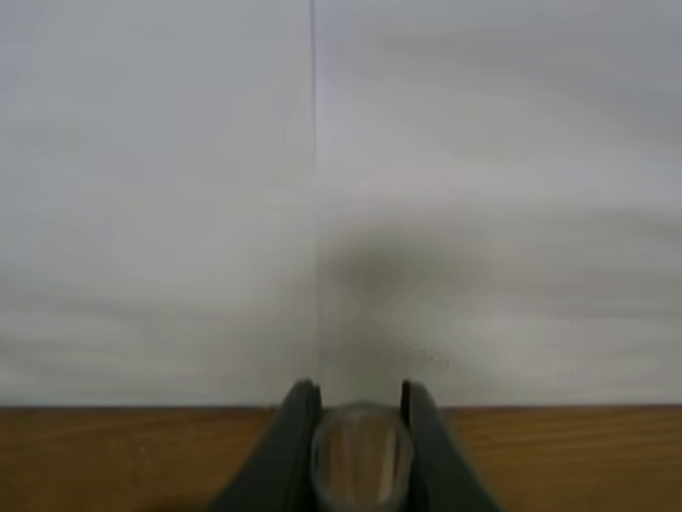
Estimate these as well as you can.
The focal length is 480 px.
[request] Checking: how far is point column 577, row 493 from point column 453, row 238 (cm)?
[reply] approximately 23.8 cm
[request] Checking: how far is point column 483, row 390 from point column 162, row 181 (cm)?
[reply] approximately 31.6 cm
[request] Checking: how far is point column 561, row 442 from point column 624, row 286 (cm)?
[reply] approximately 15.1 cm
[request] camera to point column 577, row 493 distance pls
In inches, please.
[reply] approximately 14.3 in
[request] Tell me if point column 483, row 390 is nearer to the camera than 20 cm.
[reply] no
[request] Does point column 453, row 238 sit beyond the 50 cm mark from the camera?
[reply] no
